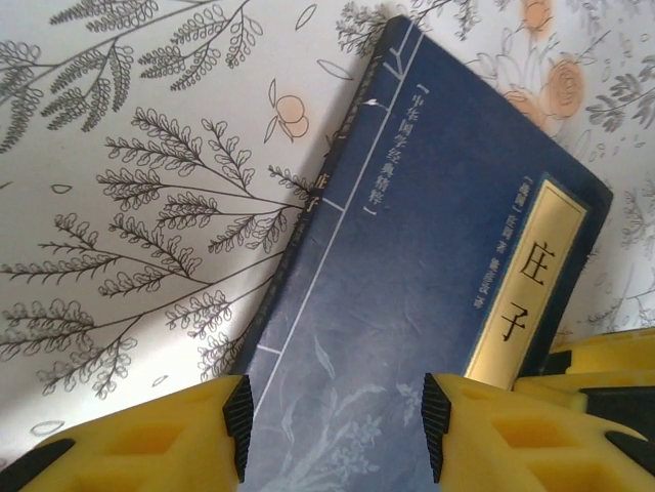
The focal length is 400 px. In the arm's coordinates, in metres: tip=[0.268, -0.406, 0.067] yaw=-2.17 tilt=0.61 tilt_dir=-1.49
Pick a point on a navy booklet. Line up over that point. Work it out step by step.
Navy booklet: at (446, 231)
Spot straight below the gripper: (285, 350)
Error right in the image: about 0.063 m
Error up in the image: about 0.034 m
Image right, in the arm's axes = (cos(yaw), sin(yaw)) = (cos(-2.17), sin(-2.17)) = (-0.564, -0.826)
Image up, in the arm's axes = (-sin(yaw), cos(yaw)) = (0.826, -0.564)
Move = error right * image right + error up * image up = 0.063 * (-0.564, -0.826) + 0.034 * (0.826, -0.564) = (-0.007, -0.071) m
Goal = tip + move = (0.268, -0.406) + (-0.007, -0.071) = (0.261, -0.477) m
Length of the move = sqrt((-0.007)^2 + (-0.071)^2) = 0.071 m
Already lined up (within 0.02 m)? 0.071 >= 0.02, so no
